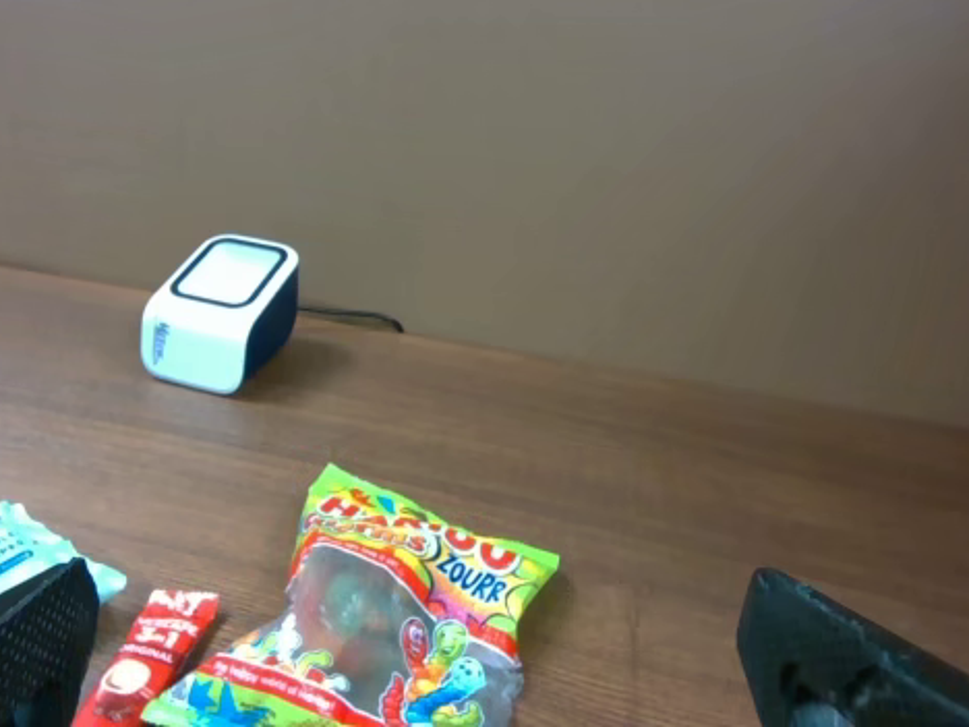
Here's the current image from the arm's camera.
the candy bag at (386, 653) horizontal offset from tool tip	Left 0.6 inches
the candy bag at (386, 653) offset from fingertips along pointing direction	5.0 inches
closest to fingertips between the white barcode scanner and the red stick sachet	The red stick sachet
